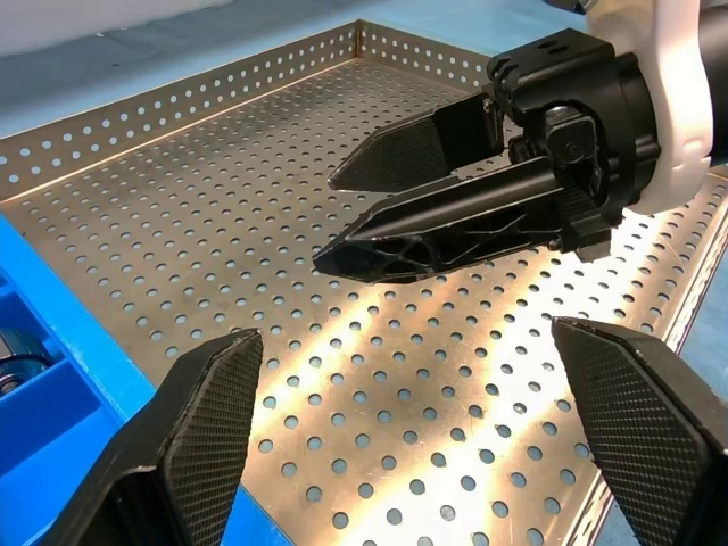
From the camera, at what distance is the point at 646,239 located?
0.309 metres

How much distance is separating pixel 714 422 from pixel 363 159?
15.2cm

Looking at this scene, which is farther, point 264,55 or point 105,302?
point 264,55

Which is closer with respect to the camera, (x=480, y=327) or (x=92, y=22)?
(x=480, y=327)

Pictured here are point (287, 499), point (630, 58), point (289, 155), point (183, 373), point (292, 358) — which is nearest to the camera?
point (183, 373)

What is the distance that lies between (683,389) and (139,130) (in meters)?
0.395

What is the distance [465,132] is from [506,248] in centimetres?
6.7

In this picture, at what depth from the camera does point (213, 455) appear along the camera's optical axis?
74 mm

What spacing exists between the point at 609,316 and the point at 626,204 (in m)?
0.145

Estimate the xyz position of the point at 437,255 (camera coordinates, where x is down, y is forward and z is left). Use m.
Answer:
(-0.006, 0.130, -0.022)

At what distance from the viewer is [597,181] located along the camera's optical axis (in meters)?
0.134

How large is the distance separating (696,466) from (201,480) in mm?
72

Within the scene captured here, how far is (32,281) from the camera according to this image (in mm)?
198

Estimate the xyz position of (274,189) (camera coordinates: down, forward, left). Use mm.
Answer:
(-64, 332, 65)

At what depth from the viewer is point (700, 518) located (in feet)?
0.200

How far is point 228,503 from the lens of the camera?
0.079 metres

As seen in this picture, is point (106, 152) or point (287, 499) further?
point (106, 152)

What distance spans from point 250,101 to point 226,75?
0.108 feet

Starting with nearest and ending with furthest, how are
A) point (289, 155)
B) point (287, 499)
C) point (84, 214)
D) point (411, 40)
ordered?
point (287, 499) → point (84, 214) → point (289, 155) → point (411, 40)

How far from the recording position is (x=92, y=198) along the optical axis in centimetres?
31.6

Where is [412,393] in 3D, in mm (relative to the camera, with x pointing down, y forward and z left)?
(58, 222, -25)

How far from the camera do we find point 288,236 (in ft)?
0.976

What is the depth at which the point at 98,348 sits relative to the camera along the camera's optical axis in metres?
0.176
